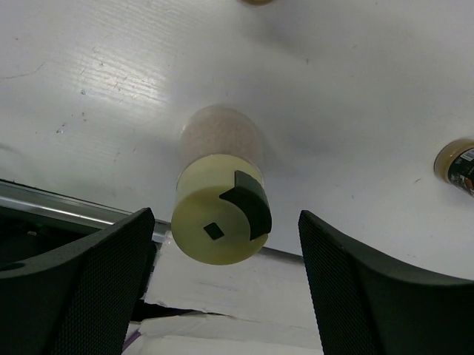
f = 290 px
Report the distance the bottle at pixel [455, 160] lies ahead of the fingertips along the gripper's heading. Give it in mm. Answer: roughly 78 mm
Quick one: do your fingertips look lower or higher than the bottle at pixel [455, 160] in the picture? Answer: lower
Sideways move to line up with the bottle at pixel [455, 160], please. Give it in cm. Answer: 17.9 cm right
